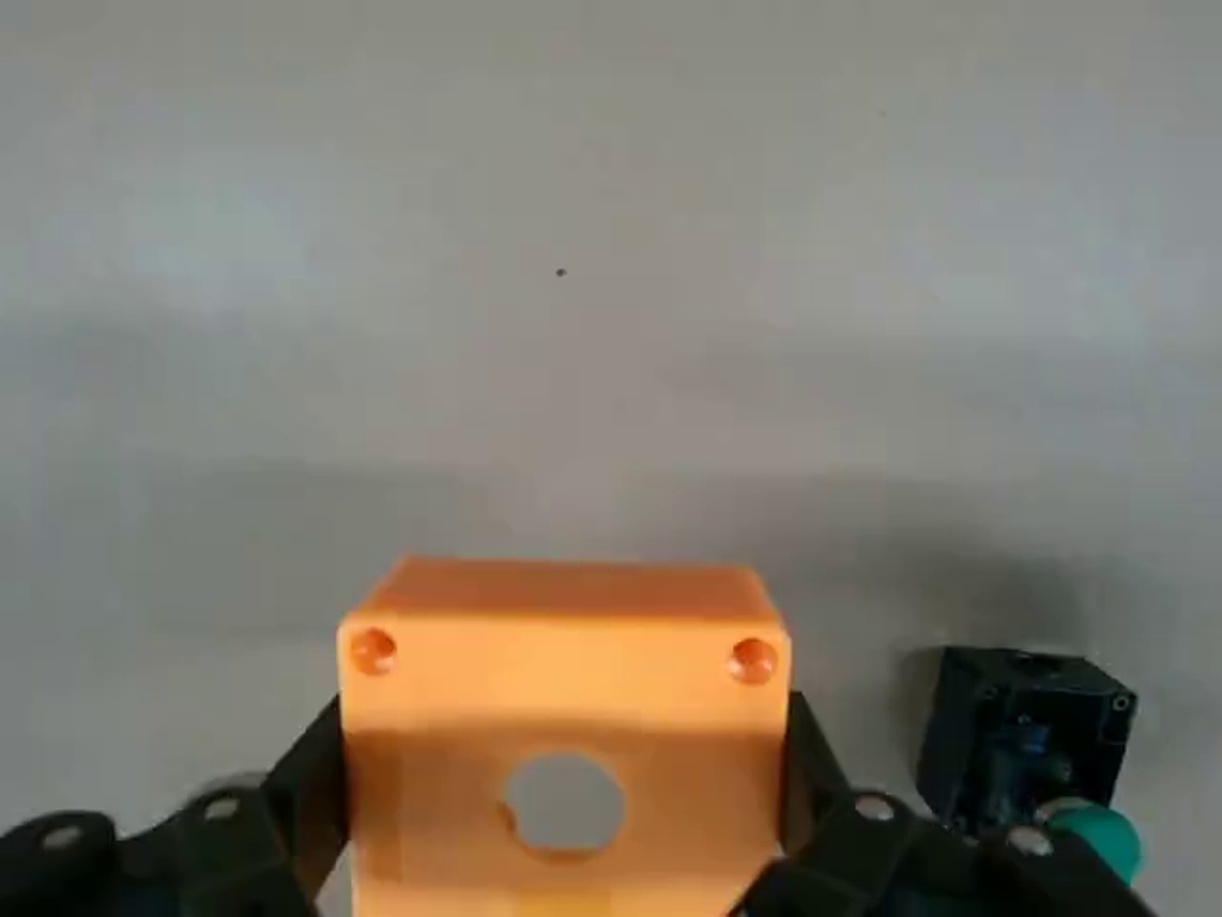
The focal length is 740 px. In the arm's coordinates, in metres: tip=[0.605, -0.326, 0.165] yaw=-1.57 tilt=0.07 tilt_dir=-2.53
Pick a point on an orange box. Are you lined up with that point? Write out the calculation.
Orange box: pixel (482, 667)
Spot straight below the gripper: (586, 513)
Offset right in the image ≈ -0.014 m
Offset up in the image ≈ 0.023 m, ignoring height (the point only appears below the landing spot because of the viewpoint)
Image right, in the arm's axes = (cos(yaw), sin(yaw)) = (cos(-1.57), sin(-1.57)) = (0.001, -1.000)
Image up, in the arm's axes = (-sin(yaw), cos(yaw)) = (1.000, 0.001)
Move = offset right × image right + offset up × image up = -0.014 × (0.001, -1.000) + 0.023 × (1.000, 0.001) = (0.023, 0.014) m
Target = tip + move = (0.605, -0.326) + (0.023, 0.014) = (0.628, -0.312) m
Length of the move = √(0.023² + 0.014²) = 0.027 m
Lined up (within 0.02 m)? 0.027 ≥ 0.02, so no
